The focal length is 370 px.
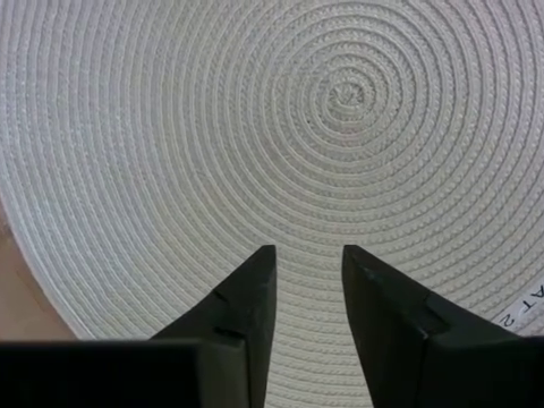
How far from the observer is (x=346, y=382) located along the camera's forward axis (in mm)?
182

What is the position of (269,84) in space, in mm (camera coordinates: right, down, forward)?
(-1, -56, 174)

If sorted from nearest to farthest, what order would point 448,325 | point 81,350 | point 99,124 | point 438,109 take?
point 81,350, point 448,325, point 438,109, point 99,124

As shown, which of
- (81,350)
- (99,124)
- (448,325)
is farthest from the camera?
(99,124)

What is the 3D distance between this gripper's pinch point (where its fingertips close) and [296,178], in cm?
7.6

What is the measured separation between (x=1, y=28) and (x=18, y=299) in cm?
14.4

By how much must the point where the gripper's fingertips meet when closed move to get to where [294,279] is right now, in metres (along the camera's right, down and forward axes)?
(-0.003, 0.018, 0.073)

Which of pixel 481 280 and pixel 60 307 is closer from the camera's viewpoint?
pixel 481 280

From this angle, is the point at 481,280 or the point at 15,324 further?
the point at 15,324

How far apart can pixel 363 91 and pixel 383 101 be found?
0.011m

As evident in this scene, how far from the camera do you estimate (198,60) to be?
0.179 metres

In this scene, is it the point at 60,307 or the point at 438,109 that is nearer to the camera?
the point at 438,109

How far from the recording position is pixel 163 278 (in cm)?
19.1

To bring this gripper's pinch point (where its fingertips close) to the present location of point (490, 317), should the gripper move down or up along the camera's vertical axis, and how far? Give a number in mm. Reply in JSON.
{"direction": "down", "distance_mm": 35}

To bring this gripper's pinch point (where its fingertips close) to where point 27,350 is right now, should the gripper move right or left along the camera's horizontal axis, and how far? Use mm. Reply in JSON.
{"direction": "left", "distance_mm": 37}

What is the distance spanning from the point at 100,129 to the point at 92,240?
0.058m

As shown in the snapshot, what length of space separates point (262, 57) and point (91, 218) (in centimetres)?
11.9

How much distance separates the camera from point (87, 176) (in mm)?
193

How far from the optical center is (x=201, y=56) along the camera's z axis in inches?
7.02

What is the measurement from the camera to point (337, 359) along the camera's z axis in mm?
182

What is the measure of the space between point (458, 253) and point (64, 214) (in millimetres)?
199

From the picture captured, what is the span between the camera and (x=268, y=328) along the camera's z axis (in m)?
0.086

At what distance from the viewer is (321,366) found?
0.601 feet

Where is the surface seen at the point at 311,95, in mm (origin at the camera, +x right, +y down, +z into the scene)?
(18, -50, 171)

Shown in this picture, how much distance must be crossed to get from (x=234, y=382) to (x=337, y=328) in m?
0.141

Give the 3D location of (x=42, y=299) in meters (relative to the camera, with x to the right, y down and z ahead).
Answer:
(-0.125, 0.052, 0.204)

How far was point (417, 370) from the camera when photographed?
0.205 feet
